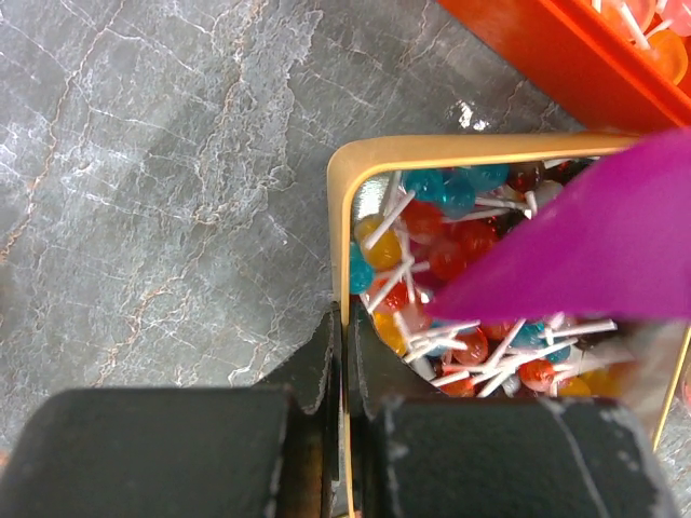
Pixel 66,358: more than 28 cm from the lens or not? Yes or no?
No.

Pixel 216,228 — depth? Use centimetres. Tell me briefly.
It's 18.3 cm away.

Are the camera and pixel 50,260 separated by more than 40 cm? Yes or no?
No.

